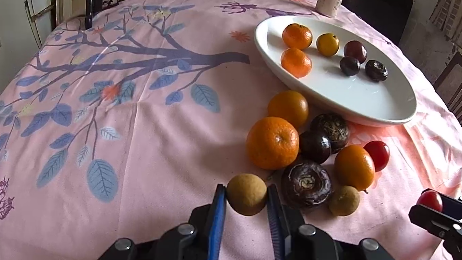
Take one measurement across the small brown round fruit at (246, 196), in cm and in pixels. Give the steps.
Actual size ≈ 2.5 cm
Edges: (246, 173), (246, 215)
Size in the image = 215 − 173 = 42 px
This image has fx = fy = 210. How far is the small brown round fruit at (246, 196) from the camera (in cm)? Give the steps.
Distance = focal length × actual size ÷ size in the image = 210 × 2.5 ÷ 42 = 12.5 cm
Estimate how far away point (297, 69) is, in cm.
22.2
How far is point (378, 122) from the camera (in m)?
0.179
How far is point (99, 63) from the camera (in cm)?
23.1
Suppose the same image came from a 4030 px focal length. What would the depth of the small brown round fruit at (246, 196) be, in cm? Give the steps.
Distance = focal length × actual size ÷ size in the image = 4030 × 2.5 ÷ 42 = 239.9 cm
